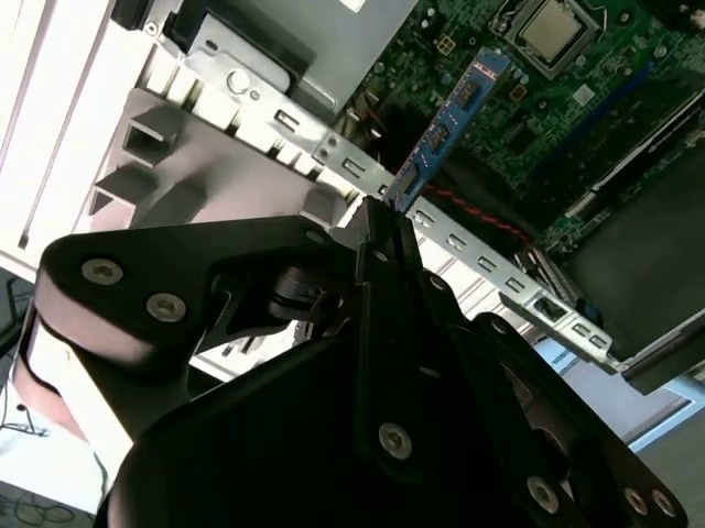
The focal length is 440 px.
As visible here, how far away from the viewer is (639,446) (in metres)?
0.530

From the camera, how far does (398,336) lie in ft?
0.296

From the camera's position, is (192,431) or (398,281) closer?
(192,431)

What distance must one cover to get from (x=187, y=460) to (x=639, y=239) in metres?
0.389

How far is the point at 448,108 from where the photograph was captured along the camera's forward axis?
0.499 ft

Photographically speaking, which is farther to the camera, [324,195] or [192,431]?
[324,195]

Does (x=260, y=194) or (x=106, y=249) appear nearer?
(x=106, y=249)

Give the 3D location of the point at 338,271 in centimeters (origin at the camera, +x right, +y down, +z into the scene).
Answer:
(-0.3, 0.3, 11.8)

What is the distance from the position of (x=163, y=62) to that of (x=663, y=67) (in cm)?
38.4

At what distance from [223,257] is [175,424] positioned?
4.0 cm

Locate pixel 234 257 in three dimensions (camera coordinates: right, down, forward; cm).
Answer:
(-2.5, -0.1, 9.4)

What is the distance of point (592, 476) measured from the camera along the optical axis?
0.090m

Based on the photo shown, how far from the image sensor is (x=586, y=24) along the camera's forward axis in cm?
30.5

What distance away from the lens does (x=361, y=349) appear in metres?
0.082

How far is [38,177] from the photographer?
0.404 metres

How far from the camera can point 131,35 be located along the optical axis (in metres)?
0.338

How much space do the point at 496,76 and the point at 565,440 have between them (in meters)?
0.106

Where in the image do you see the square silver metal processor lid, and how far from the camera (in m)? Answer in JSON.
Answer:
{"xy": [546, 28], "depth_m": 0.307}
